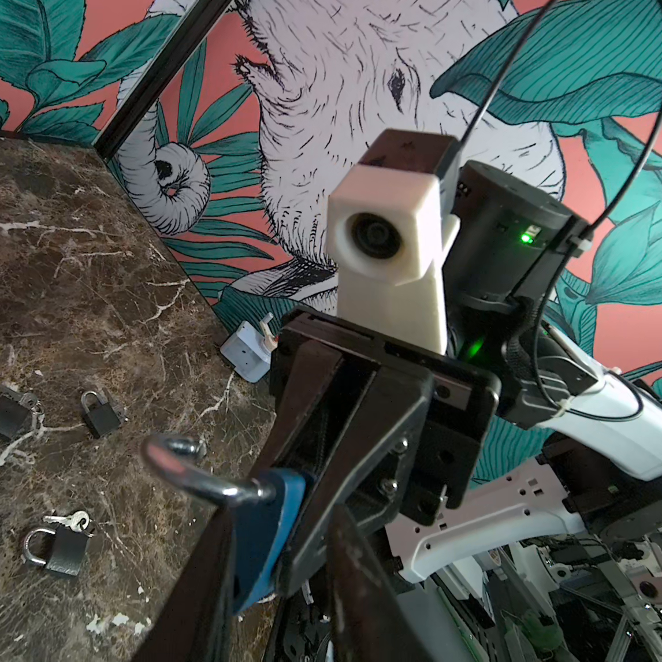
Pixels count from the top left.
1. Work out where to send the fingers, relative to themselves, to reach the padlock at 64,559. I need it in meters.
left 0.175, down 0.242, forward 0.145
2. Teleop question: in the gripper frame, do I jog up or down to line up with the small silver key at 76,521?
down
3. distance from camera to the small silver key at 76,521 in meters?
0.360
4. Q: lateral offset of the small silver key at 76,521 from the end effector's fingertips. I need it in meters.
left 0.180
